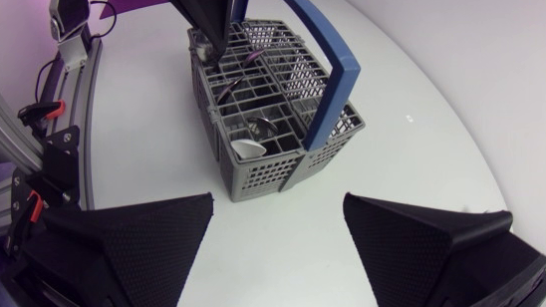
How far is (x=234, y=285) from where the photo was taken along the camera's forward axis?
9.19 inches

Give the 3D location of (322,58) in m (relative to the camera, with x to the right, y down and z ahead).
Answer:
(0.113, -0.218, 0.479)

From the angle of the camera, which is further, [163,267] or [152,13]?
[152,13]

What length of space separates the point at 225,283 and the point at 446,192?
44.0 cm

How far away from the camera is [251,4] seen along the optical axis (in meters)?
0.56

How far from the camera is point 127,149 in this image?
0.936 ft

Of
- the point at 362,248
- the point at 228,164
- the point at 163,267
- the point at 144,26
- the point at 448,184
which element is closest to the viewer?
the point at 163,267

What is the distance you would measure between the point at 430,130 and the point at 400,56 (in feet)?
0.99

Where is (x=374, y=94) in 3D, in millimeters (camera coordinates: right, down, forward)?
(225, -130, 456)

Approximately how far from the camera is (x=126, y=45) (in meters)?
0.39

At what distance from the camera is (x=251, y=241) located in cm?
26.5

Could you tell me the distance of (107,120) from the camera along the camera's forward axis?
0.30 m

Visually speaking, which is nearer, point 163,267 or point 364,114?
point 163,267

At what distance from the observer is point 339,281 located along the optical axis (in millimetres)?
256

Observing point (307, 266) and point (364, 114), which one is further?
point (364, 114)

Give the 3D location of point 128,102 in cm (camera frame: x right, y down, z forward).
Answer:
(-24.8, -8.4, 32.2)

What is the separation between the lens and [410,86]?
20.40 inches

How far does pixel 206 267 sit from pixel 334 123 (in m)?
0.21

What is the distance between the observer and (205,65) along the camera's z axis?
0.23 metres

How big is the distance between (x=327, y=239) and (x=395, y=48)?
669 millimetres

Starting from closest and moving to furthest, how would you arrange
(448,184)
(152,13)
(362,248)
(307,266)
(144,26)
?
(362,248)
(307,266)
(448,184)
(144,26)
(152,13)

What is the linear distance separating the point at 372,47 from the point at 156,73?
58.1 cm

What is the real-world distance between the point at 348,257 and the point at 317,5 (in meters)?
0.76
